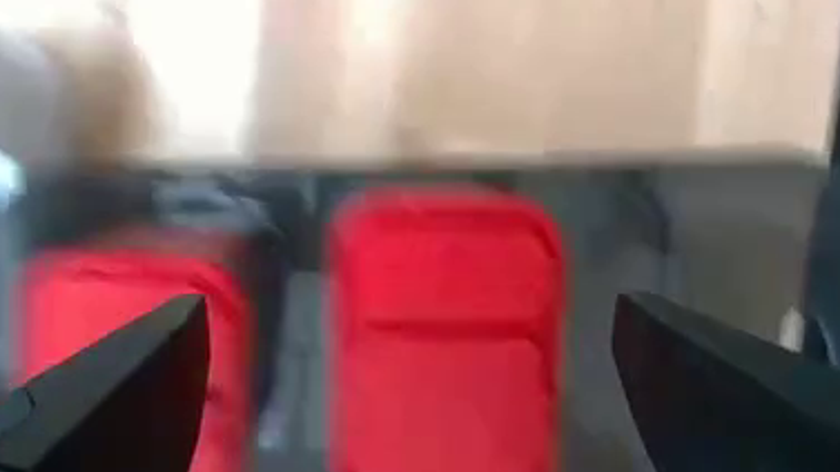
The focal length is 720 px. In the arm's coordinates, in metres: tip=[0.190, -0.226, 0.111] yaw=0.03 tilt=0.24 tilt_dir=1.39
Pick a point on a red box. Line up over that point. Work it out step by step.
Red box: at (446, 254)
Where the gripper would land: (375, 274)
Gap right in the image ≈ 0.014 m
Gap up in the image ≈ 0.005 m
Image right, in the arm's axes = (cos(yaw), sin(yaw)) = (cos(0.03), sin(0.03)) = (1.000, 0.030)
Image up, in the arm's axes = (-sin(yaw), cos(yaw)) = (-0.030, 1.000)
Move = gap right · image right + gap up · image up = 0.014 · (1.000, 0.030) + 0.005 · (-0.030, 1.000) = (0.014, 0.005) m
New position = tip + move = (0.190, -0.226) + (0.014, 0.005) = (0.204, -0.221) m
Length of the move = √(0.014² + 0.005²) = 0.015 m
Lined up before moving (within 0.02 m)? 0.015 < 0.02, so yes
